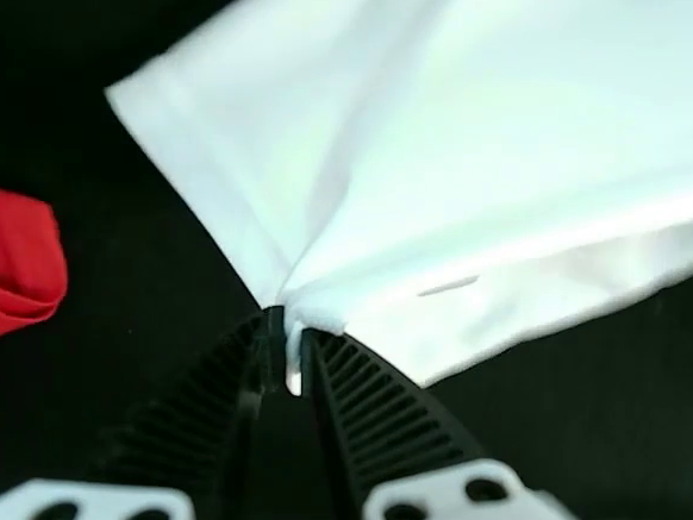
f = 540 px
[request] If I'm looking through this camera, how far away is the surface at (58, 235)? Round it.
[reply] The camera is 21 cm from the surface at (58, 235).
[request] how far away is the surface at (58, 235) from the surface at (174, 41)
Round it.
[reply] approx 9 cm
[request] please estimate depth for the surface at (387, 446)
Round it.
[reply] About 9 cm from the camera.
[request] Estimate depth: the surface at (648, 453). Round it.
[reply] About 23 cm from the camera.
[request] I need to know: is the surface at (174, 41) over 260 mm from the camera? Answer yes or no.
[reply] no
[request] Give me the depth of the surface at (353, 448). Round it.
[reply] Looks like 9 cm.
